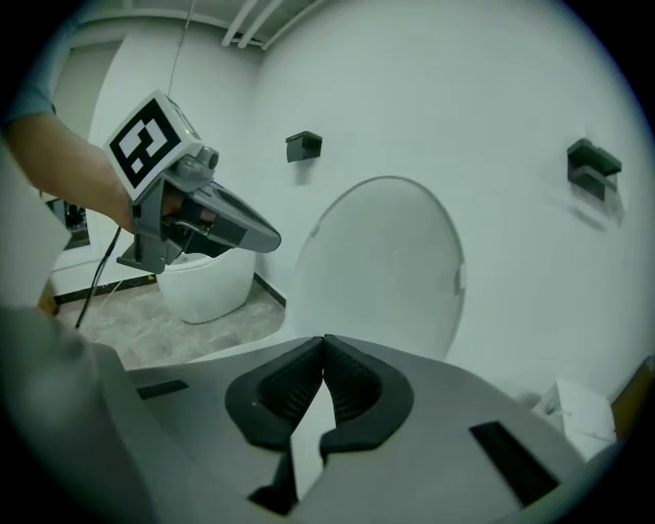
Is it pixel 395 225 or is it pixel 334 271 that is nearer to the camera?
pixel 395 225

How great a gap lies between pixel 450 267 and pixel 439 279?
2.5 cm

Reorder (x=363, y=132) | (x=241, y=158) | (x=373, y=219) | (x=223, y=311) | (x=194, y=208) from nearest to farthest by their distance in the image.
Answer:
1. (x=194, y=208)
2. (x=373, y=219)
3. (x=363, y=132)
4. (x=223, y=311)
5. (x=241, y=158)

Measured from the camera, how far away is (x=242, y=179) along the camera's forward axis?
1.276m

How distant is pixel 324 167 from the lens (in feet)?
2.214

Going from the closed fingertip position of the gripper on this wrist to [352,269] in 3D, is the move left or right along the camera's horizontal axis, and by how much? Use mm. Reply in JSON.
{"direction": "right", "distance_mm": 59}

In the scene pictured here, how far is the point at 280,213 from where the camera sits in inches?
37.73

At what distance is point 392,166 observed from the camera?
1.565 feet

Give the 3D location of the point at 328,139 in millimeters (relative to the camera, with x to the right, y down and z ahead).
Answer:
(6, -583, 630)

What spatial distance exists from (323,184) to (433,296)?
0.672m

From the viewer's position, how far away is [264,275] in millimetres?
1253

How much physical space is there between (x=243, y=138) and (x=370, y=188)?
5.504 feet

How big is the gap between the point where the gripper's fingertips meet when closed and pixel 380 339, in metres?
0.205

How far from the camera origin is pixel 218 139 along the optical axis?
3.398 ft

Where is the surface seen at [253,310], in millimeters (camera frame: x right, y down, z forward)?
(-530, 353, 1035)

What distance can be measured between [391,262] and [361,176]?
463mm

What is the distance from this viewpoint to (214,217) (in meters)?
0.104

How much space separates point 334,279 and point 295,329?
186 millimetres

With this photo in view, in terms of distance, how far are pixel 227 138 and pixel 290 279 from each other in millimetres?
1459

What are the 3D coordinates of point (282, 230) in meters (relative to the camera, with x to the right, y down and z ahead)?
(-0.283, -0.201, 0.975)

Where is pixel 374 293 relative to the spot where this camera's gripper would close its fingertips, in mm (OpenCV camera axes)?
(95, 5, 171)

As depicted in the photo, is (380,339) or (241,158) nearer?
(380,339)

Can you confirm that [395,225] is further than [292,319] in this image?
No

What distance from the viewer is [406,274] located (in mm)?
238

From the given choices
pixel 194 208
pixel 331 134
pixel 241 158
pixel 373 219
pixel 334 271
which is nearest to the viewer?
pixel 194 208

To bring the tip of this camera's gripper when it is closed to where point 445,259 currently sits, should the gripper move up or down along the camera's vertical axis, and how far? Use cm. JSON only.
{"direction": "up", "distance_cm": 5.6}

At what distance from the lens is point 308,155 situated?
68.3 centimetres
